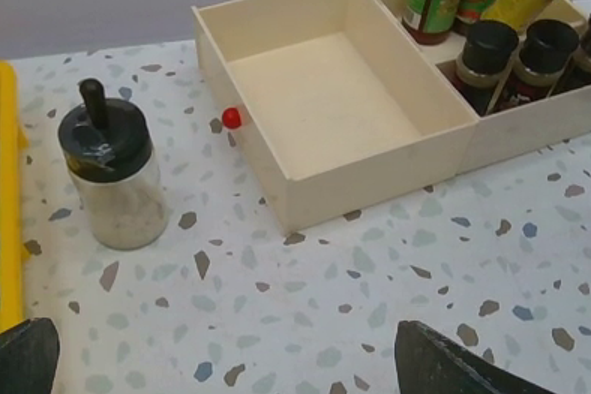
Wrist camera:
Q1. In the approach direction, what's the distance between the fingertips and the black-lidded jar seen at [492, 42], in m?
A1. The black-lidded jar seen at [492, 42] is 0.338 meters ahead.

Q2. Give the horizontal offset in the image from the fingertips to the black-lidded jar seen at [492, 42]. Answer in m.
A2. I'd say 0.196 meters to the right.

